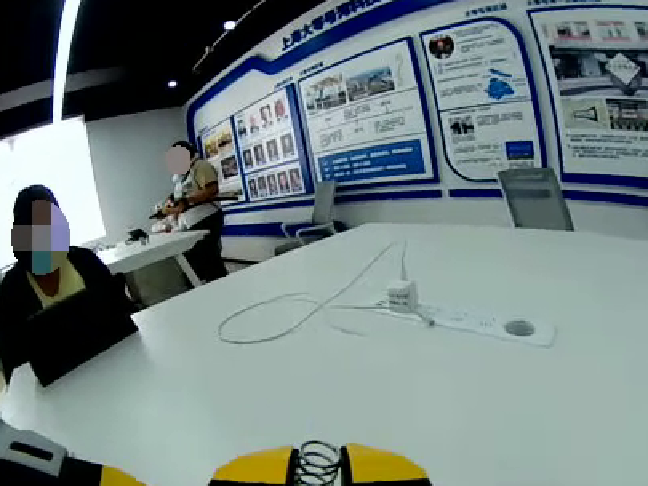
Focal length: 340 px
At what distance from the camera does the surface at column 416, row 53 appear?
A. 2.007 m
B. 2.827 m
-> A. 2.007 m
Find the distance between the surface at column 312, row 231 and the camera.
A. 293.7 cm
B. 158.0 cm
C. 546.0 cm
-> A. 293.7 cm
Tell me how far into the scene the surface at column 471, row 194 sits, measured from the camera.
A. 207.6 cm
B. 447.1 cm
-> A. 207.6 cm
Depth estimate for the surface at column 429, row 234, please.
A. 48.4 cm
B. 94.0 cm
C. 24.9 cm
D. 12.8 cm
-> B. 94.0 cm
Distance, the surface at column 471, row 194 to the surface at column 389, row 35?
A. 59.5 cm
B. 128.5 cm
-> B. 128.5 cm
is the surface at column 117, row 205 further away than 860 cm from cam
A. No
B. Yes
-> A. No
